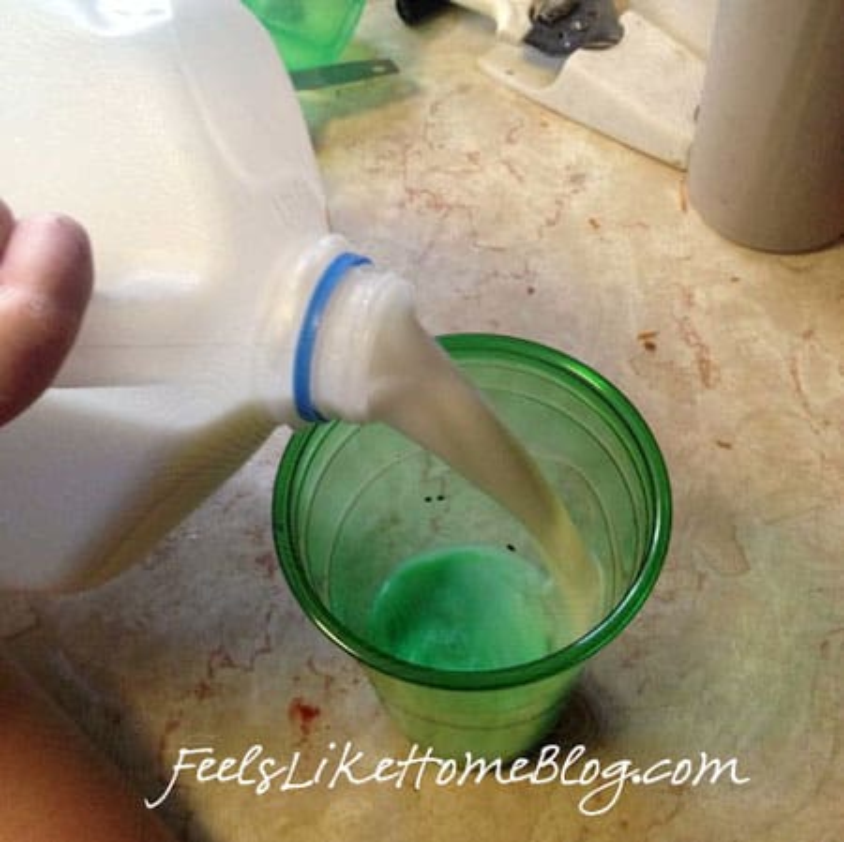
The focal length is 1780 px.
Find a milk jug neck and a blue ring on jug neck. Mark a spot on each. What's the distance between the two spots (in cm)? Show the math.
Milk jug neck: at (346, 338), depth ≈ 39.3 cm
Blue ring on jug neck: at (314, 330), depth ≈ 39.4 cm
Gap in the image plane ≈ 0.7 cm
Depth gap = 39.4 − 39.3 = 0.1 cm
Distance = √(gap in the image plane² + depth gap²) = √(0.7² + 0.1²) = 0.7 cm
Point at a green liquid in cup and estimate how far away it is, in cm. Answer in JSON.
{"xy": [464, 610], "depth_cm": 50.9}
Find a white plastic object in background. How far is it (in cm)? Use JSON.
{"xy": [616, 87], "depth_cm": 63.0}
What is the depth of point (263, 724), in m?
0.514
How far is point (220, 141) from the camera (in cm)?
41.2
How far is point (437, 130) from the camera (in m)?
0.648
